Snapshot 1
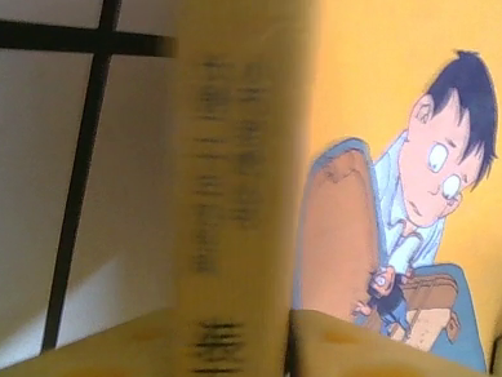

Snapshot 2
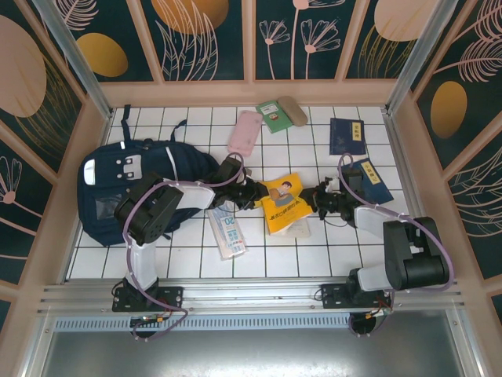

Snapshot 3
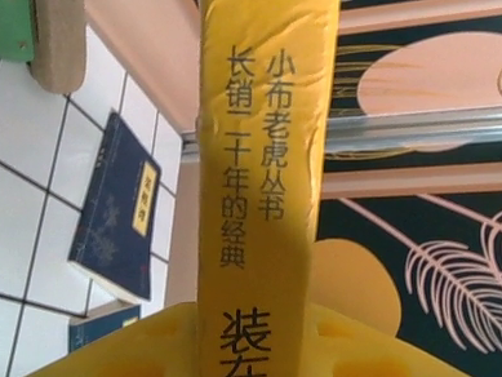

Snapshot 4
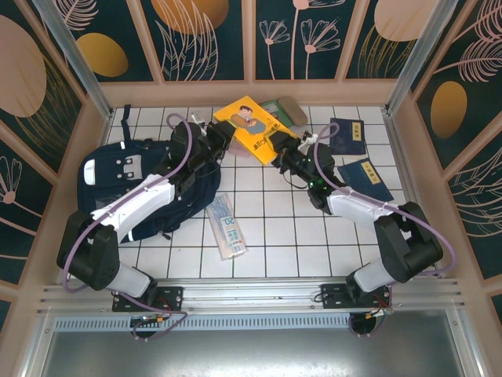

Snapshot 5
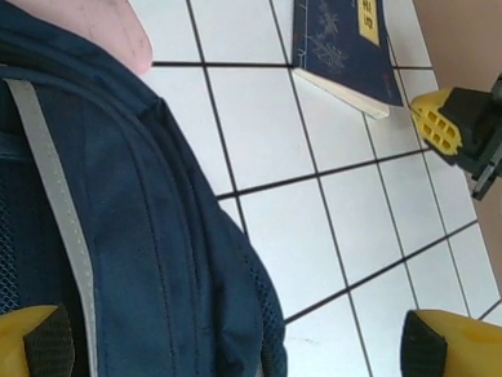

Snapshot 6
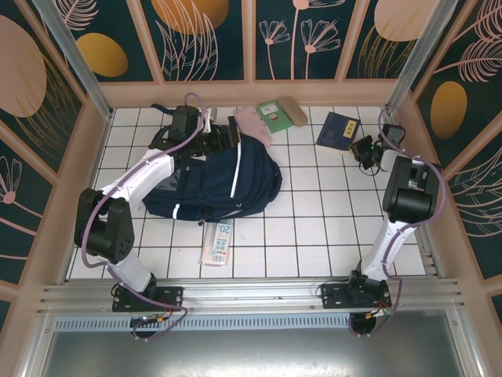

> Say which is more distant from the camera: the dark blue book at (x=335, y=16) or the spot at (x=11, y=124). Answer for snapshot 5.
Of the dark blue book at (x=335, y=16) and the spot at (x=11, y=124), the one with the larger depth is the dark blue book at (x=335, y=16).
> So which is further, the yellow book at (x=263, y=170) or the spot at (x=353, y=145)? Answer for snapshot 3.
Of the yellow book at (x=263, y=170) and the spot at (x=353, y=145), the one farther from the camera is the spot at (x=353, y=145).
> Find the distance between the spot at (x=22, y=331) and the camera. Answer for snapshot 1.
The estimated depth of the spot at (x=22, y=331) from the camera is 0.093m.
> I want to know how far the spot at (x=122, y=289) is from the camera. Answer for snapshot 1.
The camera sees the spot at (x=122, y=289) at a depth of 0.115m.
